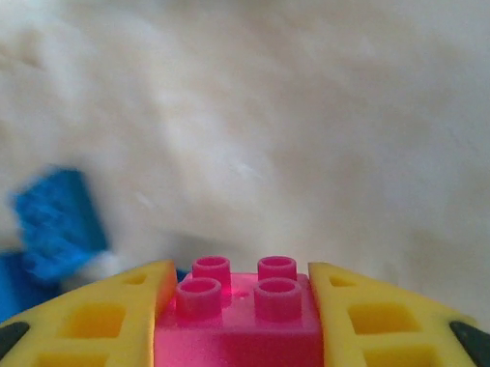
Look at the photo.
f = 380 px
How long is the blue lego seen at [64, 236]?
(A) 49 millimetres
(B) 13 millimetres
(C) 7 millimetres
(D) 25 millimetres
(A)
